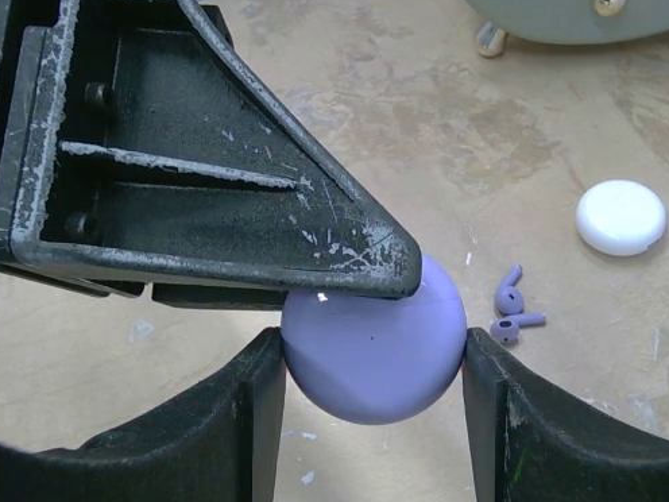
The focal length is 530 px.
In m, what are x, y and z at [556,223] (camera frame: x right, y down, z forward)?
(0.138, -0.017, 0.321)

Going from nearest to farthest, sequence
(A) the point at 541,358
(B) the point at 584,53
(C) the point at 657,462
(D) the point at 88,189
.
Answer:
1. (C) the point at 657,462
2. (D) the point at 88,189
3. (A) the point at 541,358
4. (B) the point at 584,53

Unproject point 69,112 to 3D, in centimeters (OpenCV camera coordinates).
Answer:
(-5.4, -2.8, 11.4)

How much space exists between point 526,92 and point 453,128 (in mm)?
63

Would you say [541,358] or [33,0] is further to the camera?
[541,358]

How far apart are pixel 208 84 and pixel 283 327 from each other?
0.061 meters

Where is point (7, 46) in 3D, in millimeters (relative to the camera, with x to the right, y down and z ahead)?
(-68, -43, 119)

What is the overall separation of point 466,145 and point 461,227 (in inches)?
2.86

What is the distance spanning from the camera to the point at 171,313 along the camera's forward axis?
35.0cm

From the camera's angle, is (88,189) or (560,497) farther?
(88,189)

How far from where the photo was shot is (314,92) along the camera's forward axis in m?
0.445

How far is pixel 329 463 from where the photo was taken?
271 millimetres

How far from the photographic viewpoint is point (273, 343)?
0.131 m

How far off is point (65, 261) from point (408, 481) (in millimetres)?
207

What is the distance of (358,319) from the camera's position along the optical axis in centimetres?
13.0

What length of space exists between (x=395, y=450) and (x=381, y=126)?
0.241 m

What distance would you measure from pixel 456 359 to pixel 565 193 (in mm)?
241

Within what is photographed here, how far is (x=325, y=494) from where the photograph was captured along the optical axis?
26.3cm

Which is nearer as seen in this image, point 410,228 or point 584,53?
point 410,228

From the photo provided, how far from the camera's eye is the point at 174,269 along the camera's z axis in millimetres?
114

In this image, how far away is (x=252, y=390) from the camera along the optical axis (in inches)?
4.12

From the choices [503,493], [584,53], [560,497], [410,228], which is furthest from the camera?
[584,53]

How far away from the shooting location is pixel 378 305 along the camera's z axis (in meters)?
0.130
